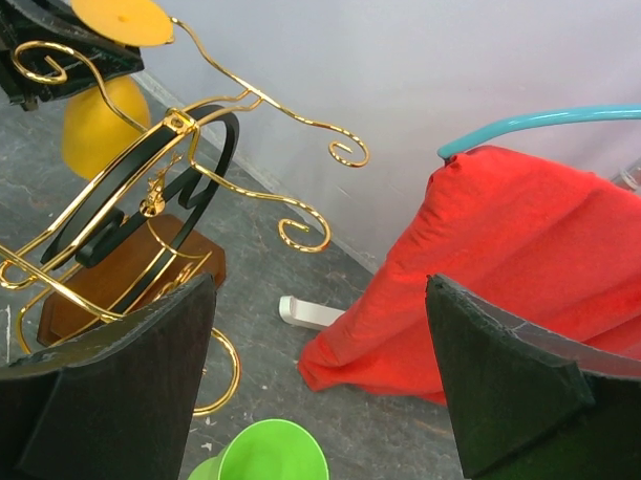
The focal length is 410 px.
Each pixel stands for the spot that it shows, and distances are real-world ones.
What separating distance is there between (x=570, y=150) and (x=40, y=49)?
0.494 metres

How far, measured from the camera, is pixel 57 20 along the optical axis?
300 mm

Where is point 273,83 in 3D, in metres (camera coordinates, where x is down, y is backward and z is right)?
(-0.218, -0.567, -0.065)

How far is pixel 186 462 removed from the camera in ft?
1.370

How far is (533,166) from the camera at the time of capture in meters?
0.282

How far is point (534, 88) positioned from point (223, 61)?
0.412 m

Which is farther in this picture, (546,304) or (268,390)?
(268,390)

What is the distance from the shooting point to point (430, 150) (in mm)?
507

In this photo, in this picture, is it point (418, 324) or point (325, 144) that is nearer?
point (418, 324)

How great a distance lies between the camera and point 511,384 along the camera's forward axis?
0.270 feet

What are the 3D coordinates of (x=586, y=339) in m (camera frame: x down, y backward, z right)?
(0.094, -0.382, 0.252)

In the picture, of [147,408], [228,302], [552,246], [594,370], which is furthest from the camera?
[228,302]

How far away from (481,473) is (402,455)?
1.571 feet

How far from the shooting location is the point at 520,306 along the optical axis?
36.6 cm

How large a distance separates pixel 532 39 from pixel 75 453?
18.52 inches

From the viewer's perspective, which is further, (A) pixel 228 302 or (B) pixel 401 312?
(A) pixel 228 302

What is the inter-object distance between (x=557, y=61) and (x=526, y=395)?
0.424 metres

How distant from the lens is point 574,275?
33.5 centimetres

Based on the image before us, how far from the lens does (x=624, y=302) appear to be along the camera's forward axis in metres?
0.348

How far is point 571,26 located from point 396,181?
0.254m

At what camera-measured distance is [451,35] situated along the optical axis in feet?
1.397

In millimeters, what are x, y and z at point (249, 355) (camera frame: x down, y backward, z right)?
(143, -508, -88)

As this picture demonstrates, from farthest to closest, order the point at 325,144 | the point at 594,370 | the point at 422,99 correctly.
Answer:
the point at 325,144 → the point at 422,99 → the point at 594,370
